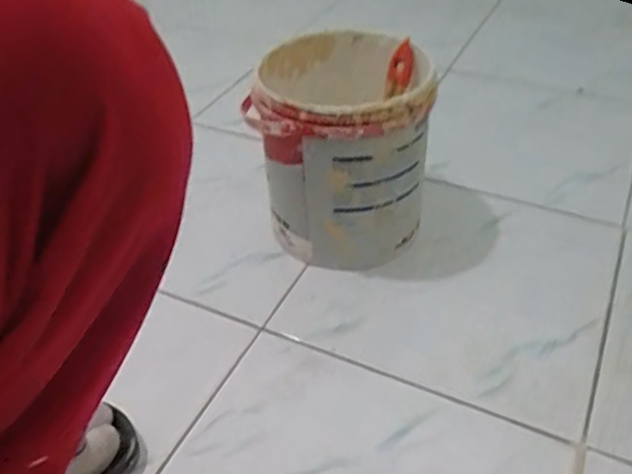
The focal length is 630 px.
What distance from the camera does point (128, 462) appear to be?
48.8 centimetres

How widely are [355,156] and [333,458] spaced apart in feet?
0.856

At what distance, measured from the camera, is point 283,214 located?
26.20 inches

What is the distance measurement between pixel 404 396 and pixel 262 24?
94.9 cm

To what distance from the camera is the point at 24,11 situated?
7.99 inches

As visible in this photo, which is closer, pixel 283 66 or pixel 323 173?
pixel 323 173

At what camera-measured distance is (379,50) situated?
0.656 m

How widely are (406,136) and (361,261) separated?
144 millimetres

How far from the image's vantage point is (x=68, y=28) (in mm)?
209

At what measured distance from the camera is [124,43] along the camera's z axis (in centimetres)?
21.9

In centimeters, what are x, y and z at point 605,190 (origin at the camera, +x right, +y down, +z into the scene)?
(38.0, -6.1, 82.1)

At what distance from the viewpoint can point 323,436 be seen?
20.72 inches

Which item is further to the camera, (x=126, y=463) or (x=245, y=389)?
(x=245, y=389)

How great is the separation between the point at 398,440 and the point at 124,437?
0.730 feet

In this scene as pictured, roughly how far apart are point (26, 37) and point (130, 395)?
533mm

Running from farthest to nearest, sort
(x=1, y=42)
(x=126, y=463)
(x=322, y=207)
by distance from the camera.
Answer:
(x=322, y=207) → (x=126, y=463) → (x=1, y=42)

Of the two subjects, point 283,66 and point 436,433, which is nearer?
point 436,433

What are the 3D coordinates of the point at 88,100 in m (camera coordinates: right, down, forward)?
(-0.074, -0.045, 0.205)

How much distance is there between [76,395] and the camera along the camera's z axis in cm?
31.9

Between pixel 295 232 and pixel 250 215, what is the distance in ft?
0.240

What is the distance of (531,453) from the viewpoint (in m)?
0.508

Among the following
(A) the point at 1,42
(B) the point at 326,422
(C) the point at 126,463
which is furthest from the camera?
(B) the point at 326,422

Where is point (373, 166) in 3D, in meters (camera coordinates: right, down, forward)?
(0.054, -0.066, 0.580)
